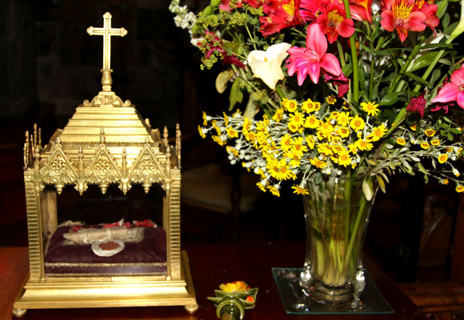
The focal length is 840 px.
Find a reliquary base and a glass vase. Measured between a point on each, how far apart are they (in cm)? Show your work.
Reliquary base: pixel (109, 293), depth ≈ 145.7 cm
Glass vase: pixel (336, 239), depth ≈ 144.1 cm
Offset in the image plane ≈ 40.4 cm
Depth offset = 145.7 − 144.1 = 1.6 cm
Total distance = √(offset in the image plane² + depth offset²) = √(40.4² + 1.6²) = 40.4 cm
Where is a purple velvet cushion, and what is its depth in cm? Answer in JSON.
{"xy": [126, 255], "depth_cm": 148.0}
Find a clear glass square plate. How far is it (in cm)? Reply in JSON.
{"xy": [316, 308], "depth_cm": 147.8}
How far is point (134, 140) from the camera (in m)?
1.43
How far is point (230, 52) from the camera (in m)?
1.39
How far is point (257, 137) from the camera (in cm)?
137.9
